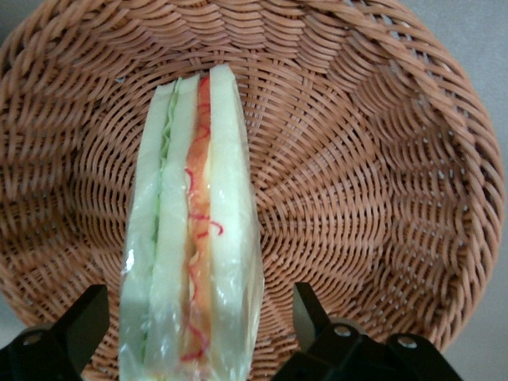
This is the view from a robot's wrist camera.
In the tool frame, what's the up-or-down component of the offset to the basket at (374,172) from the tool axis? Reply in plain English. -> In the gripper's own frame, the basket at (374,172)'s up/down displacement from the approach line is 54 millimetres up.
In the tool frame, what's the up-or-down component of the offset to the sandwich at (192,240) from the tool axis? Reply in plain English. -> In the gripper's own frame, the sandwich at (192,240)'s up/down displacement from the approach line is 36 millimetres up.
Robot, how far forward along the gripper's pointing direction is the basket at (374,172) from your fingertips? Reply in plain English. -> The remaining forward travel before the fingers are even with the basket at (374,172) is 42 millimetres.
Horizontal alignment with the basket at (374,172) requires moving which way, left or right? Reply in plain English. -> To bring the tool in line with the basket at (374,172), nudge it right.
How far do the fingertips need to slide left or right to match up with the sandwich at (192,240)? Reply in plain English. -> Measured sideways from the fingers, the position of the sandwich at (192,240) is 8 millimetres to the left.
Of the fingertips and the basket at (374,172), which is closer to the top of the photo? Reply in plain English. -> The basket at (374,172) is nearer the top of the photo than the fingertips.
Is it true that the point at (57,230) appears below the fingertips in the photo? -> No.
